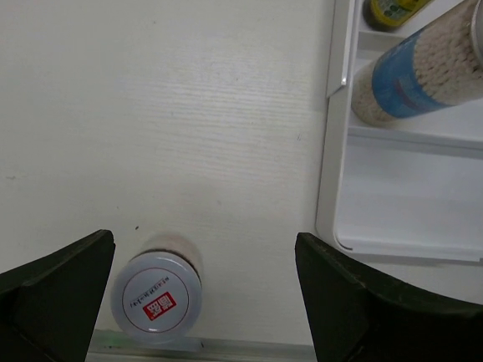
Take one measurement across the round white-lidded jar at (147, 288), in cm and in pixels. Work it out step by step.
Actual size ≈ 5.9 cm
Opposite edges: (112, 288), (201, 288)
Size in pixels = 201 - 112 = 89 px
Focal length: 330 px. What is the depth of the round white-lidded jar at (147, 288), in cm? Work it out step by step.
Distance from the camera = focal length * actual size / size in pixels = 330 * 5.9 / 89 = 21.9 cm
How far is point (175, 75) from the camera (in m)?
0.306
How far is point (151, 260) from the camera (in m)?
0.216
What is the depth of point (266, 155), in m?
0.313
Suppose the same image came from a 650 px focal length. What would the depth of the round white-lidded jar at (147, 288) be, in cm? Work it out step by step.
Distance from the camera = focal length * actual size / size in pixels = 650 * 5.9 / 89 = 43.1 cm
